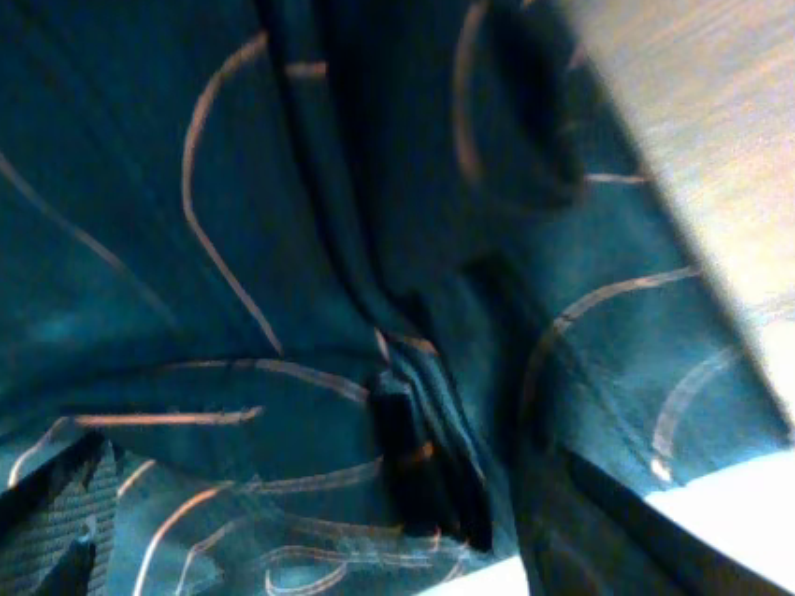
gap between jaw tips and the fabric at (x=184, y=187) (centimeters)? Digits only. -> 5
